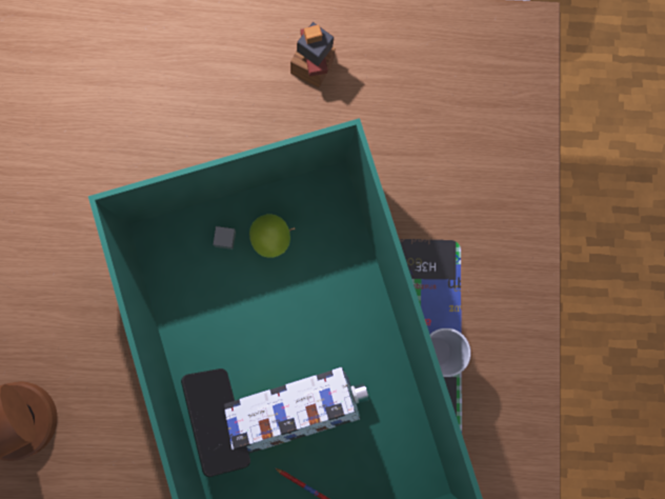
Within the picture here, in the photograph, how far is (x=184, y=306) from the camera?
1.230m

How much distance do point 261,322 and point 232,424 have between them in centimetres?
20.5

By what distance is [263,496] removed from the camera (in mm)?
1199

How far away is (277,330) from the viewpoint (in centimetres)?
123.4

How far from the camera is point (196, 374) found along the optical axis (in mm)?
1096

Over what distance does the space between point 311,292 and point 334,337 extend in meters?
0.085

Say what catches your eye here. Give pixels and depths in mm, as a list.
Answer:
- cup (450, 351): 1240 mm
- phone (213, 421): 1075 mm
- cube (224, 238): 1218 mm

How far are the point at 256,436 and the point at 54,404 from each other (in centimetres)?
36.3

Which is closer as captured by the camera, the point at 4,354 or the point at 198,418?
the point at 198,418

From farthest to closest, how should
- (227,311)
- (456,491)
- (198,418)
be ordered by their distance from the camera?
(227,311) > (456,491) > (198,418)

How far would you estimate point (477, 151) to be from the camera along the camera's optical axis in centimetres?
129.6

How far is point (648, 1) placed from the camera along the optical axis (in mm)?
2306

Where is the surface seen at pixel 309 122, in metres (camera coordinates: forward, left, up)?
(1.285, 0.040, 0.221)

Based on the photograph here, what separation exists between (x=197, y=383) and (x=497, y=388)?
1.655ft

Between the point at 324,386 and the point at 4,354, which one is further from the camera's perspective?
the point at 4,354

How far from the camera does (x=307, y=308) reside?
124.1 cm

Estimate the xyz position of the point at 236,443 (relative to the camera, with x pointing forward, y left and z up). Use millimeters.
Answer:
(1071, 140, -283)

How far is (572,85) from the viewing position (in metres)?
2.257
